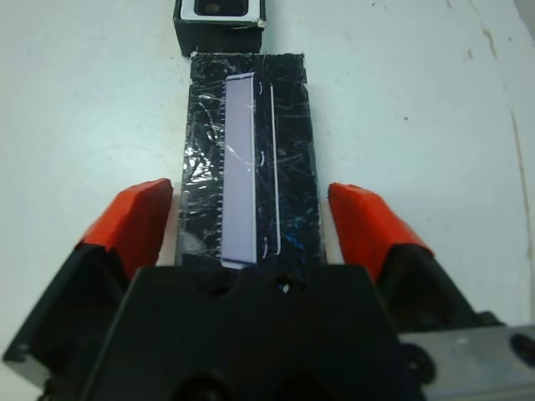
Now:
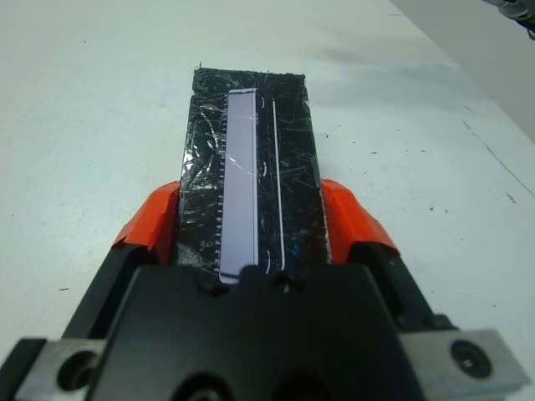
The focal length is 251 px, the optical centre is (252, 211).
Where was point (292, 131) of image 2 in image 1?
moved
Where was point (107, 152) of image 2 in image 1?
out of view
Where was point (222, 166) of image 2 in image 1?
moved
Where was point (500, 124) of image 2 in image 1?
out of view
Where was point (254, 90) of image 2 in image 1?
moved
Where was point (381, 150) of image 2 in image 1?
out of view
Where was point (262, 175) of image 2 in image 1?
moved
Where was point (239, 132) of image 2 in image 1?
moved
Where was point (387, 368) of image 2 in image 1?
on the gripper
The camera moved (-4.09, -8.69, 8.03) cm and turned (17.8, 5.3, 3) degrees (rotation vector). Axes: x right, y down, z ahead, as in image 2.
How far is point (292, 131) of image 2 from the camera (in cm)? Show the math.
Match in image 1: it moved, so can't triangulate
Depth ≈ 12.2 cm
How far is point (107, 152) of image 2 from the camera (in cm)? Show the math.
Match in image 1: out of view, so can't triangulate
Depth ≈ 14.5 cm
